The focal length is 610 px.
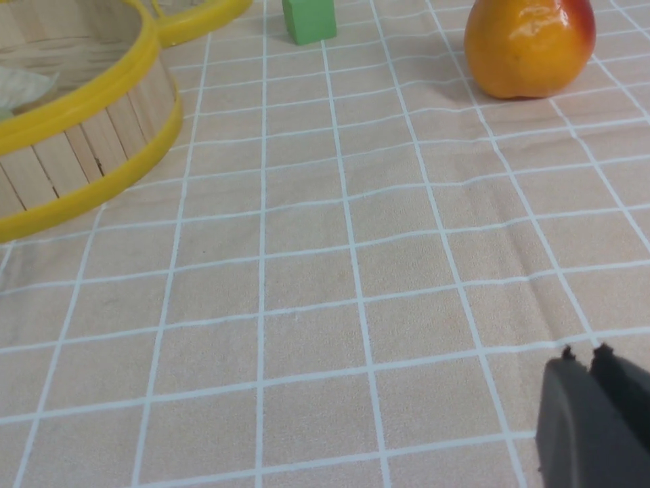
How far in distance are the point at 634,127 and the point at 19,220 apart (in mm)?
363

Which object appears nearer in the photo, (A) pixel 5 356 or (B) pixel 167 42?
(A) pixel 5 356

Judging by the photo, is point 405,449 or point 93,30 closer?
point 405,449

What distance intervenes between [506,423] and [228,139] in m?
0.263

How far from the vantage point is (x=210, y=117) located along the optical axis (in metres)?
0.436

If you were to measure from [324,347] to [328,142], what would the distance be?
0.165 m

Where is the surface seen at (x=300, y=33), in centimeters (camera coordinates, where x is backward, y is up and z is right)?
(-49.6, 16.8, -1.9)

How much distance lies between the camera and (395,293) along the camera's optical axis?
0.293 metres

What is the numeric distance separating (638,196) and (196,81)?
323 mm

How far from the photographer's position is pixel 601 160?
0.349 m

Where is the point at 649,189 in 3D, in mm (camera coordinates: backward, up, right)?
(-326, 29, 174)

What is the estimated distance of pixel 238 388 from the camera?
0.870ft

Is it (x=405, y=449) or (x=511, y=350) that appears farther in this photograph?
(x=511, y=350)

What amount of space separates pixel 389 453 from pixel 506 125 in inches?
9.25

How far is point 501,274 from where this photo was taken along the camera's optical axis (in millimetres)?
294

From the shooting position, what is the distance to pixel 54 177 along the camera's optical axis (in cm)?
34.9

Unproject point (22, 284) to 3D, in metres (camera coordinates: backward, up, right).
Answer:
(-0.331, -0.021, -0.160)

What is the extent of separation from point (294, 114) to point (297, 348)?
0.203m

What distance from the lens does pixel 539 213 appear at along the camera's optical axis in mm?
323

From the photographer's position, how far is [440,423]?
240 millimetres

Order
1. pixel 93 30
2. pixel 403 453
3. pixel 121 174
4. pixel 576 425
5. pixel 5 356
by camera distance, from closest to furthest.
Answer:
pixel 576 425 < pixel 403 453 < pixel 5 356 < pixel 121 174 < pixel 93 30

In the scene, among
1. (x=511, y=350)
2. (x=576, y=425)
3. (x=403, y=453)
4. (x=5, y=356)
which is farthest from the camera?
(x=5, y=356)

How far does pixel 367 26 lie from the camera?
1.687 feet
